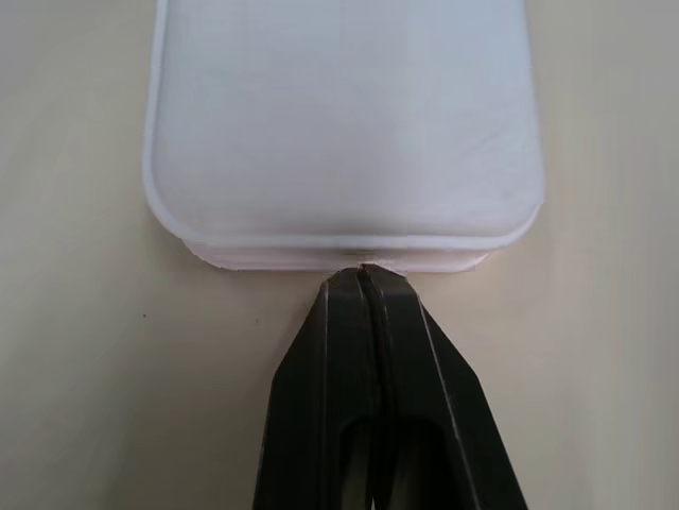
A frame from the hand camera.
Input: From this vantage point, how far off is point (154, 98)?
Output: 0.090 metres.
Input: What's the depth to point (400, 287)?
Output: 0.074 metres.
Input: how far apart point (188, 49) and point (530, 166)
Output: 0.082 metres.
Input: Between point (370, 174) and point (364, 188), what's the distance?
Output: 0.003 metres.
